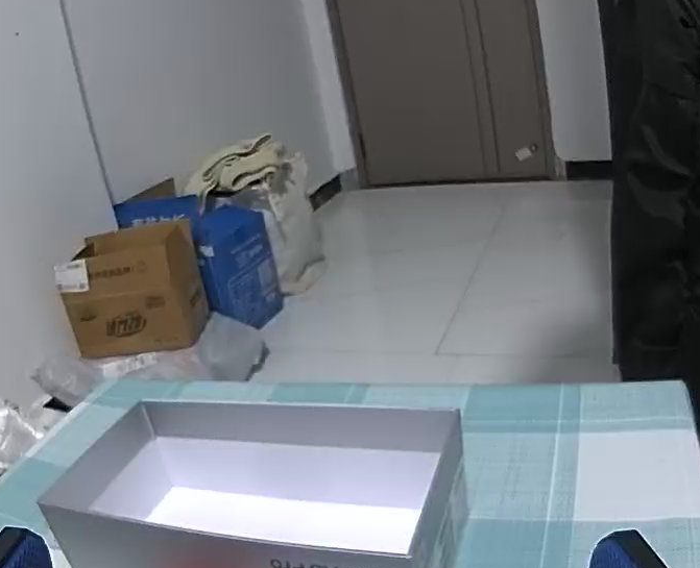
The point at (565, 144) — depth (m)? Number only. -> 2.383
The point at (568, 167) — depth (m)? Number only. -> 2.414
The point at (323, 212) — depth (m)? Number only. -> 2.497
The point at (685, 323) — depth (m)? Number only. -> 0.475
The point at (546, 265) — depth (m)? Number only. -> 1.684
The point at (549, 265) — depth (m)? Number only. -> 1.678
